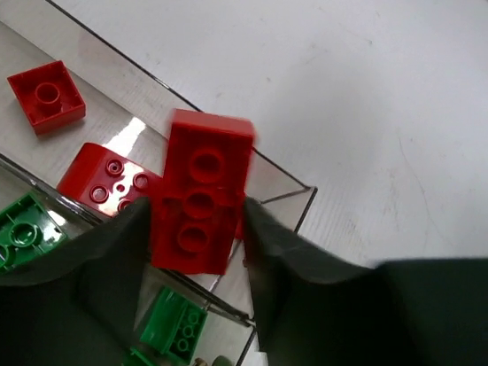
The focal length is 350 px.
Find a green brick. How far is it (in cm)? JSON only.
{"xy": [174, 329], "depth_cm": 19.5}
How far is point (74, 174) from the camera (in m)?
0.180
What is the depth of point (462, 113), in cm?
34.7
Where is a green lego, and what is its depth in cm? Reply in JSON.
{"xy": [22, 232], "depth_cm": 17.9}
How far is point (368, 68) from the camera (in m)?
0.319
